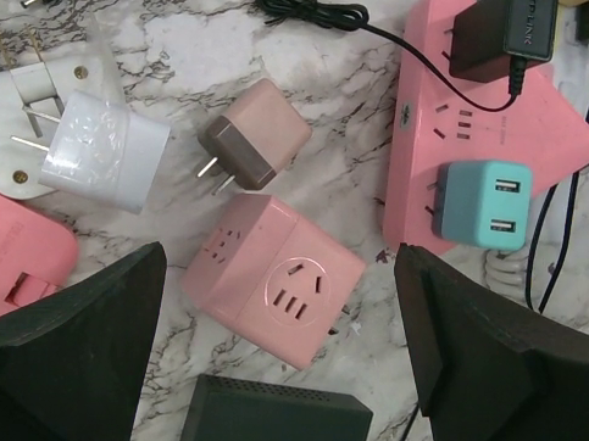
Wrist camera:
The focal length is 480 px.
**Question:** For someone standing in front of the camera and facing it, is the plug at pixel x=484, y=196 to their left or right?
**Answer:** Left

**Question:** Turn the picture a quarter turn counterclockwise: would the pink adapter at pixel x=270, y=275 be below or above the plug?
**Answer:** Below

